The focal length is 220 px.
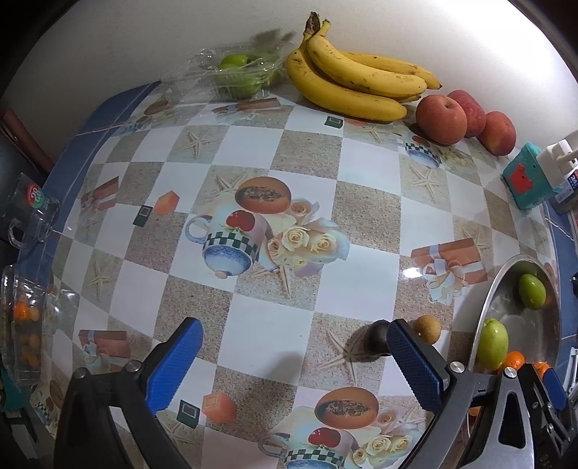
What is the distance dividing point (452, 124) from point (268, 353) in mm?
318

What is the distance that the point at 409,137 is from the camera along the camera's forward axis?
0.735 feet

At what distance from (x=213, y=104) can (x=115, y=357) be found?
342mm

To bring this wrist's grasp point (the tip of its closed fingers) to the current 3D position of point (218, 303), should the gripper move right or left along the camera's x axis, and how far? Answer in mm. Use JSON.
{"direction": "left", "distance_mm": 60}

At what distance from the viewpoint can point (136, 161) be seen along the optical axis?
0.724 ft

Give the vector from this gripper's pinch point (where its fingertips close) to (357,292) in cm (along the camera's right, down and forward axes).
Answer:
(5.2, -0.4, 4.1)

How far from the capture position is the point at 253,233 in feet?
0.615

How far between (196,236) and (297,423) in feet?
0.598

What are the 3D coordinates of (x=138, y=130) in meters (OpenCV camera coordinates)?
(-0.241, -0.194, 0.243)

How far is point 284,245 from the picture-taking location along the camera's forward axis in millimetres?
184

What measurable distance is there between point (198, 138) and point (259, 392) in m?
0.274

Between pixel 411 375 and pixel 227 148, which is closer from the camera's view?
pixel 411 375

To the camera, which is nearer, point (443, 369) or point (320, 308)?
point (443, 369)

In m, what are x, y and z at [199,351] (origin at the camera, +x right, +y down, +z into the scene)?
(-0.076, 0.079, 0.158)

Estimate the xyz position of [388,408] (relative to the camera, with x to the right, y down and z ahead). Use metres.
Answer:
(0.080, 0.129, 0.140)

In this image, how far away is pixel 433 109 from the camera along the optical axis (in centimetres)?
18.7

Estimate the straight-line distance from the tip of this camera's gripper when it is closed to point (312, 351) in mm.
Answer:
51

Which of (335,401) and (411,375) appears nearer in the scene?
(411,375)

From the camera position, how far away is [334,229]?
0.618 feet

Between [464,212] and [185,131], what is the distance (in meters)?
0.351

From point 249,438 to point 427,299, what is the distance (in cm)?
19.3

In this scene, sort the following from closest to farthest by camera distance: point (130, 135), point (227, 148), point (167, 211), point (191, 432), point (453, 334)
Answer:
point (191, 432) → point (453, 334) → point (167, 211) → point (227, 148) → point (130, 135)

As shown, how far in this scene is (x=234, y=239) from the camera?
186 mm

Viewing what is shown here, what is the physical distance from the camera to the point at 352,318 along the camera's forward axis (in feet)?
0.542

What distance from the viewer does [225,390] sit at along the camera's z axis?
0.484 feet

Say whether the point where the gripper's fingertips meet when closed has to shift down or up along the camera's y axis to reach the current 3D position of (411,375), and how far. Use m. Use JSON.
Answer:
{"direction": "down", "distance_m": 0.019}

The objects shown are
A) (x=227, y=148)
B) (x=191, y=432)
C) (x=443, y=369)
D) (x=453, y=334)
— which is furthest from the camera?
(x=227, y=148)
